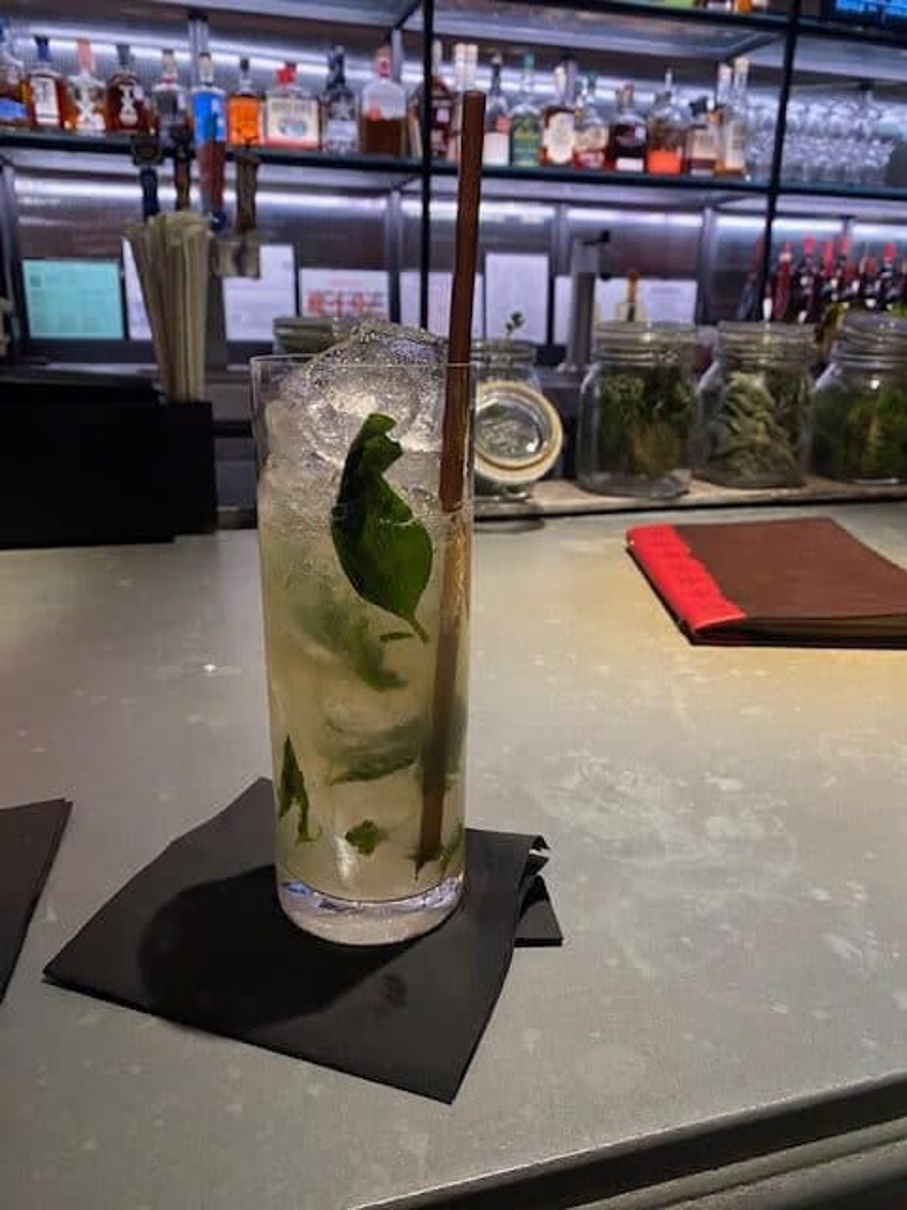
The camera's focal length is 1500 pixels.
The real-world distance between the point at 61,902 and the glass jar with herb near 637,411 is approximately 0.816 meters.
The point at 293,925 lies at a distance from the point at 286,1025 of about 0.059 meters.
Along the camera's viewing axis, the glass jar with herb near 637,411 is 1.387 meters out.
